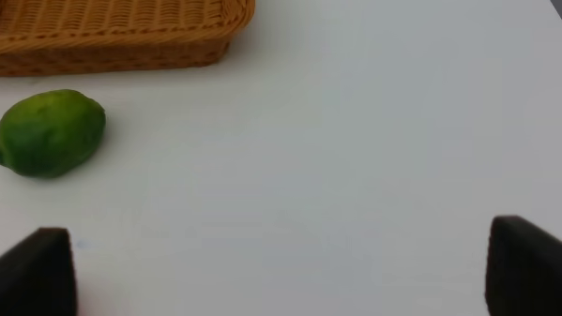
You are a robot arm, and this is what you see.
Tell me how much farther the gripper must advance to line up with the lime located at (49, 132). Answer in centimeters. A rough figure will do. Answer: 29 cm
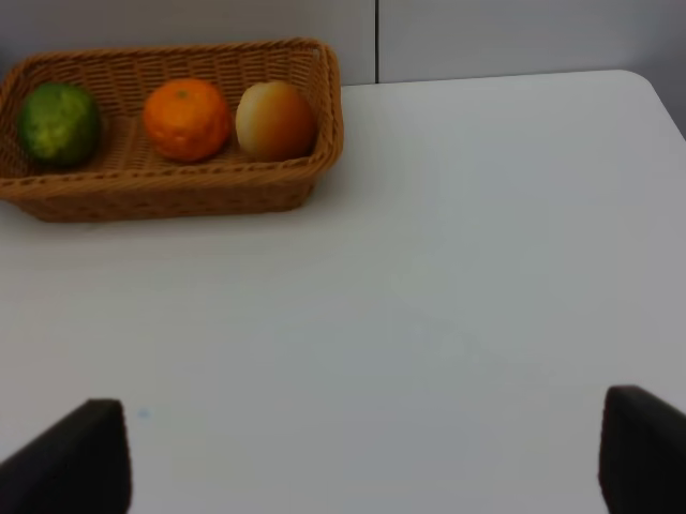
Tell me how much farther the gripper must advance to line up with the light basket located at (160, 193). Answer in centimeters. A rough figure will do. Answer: 39 cm
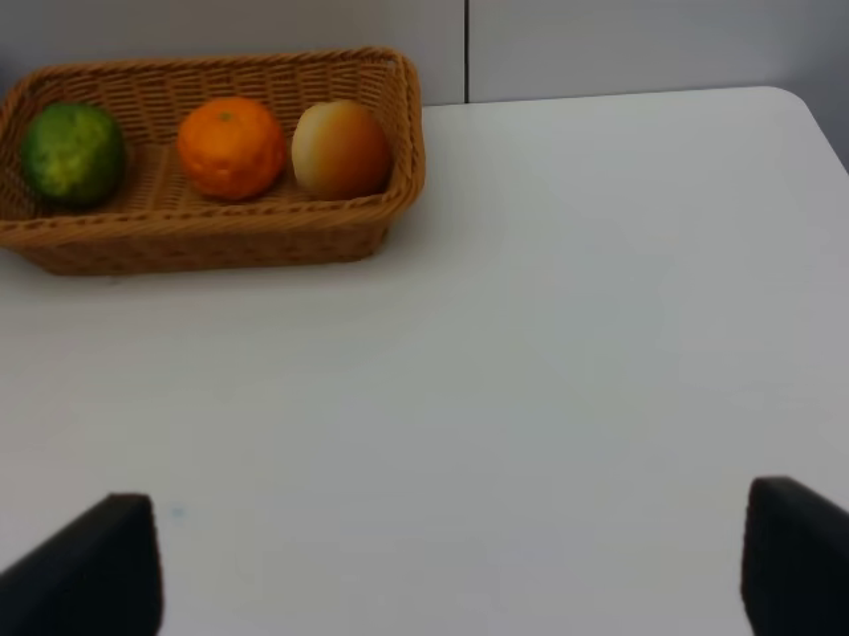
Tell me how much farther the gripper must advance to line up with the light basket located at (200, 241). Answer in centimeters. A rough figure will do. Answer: 39 cm
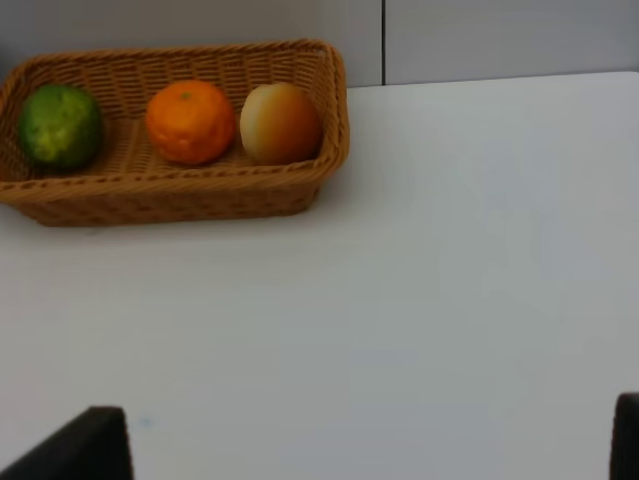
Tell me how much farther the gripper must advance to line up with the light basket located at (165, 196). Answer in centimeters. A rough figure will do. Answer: 39 cm
